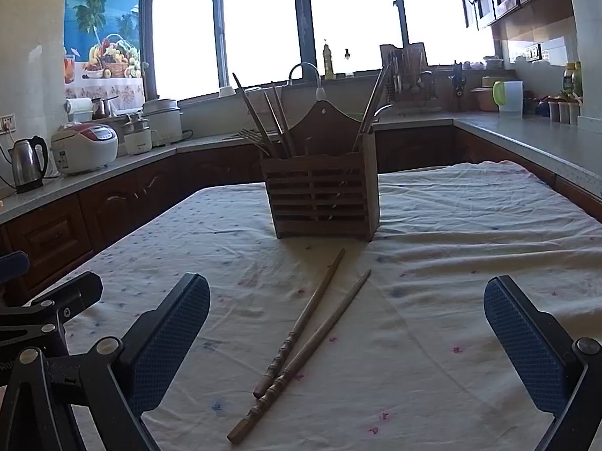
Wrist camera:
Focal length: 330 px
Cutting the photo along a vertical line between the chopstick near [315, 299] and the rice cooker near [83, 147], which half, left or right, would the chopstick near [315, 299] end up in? right
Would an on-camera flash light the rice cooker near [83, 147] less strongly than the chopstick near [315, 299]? yes
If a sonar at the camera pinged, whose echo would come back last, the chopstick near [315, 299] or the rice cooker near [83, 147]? the rice cooker
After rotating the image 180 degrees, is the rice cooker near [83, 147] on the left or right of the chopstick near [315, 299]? right
